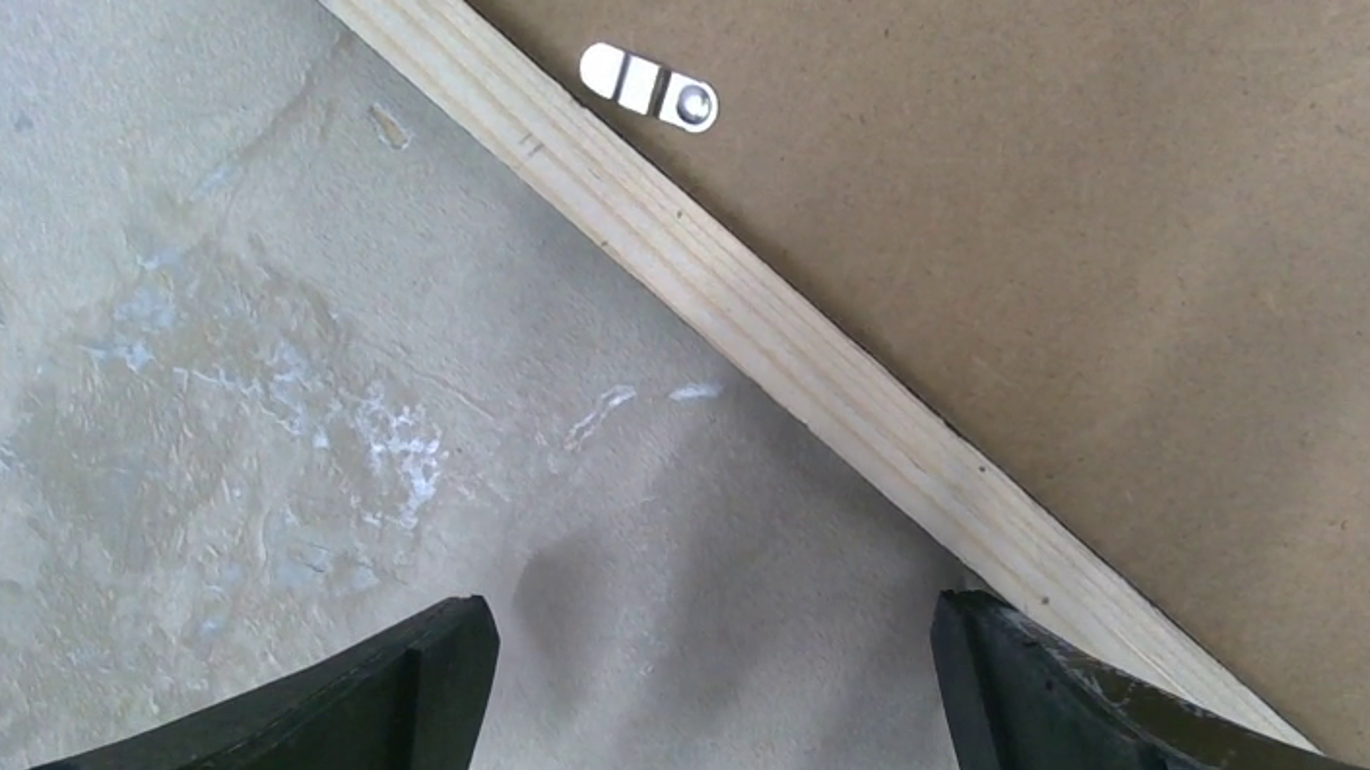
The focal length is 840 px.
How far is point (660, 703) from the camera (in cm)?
16.0
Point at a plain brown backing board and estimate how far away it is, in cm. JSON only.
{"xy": [1174, 224], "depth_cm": 13.5}
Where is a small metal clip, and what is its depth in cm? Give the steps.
Position in the image: (625, 78)
Edges: (580, 61), (717, 116)
Size in the image = √((717 - 580)² + (116 - 61)²) = 148 px
Actual size ≈ 2.5 cm
Distance from the camera = focal length × actual size / size in the image = 840 × 2.5 / 148 = 14.2 cm
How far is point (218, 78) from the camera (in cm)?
14.9
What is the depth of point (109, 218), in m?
0.156
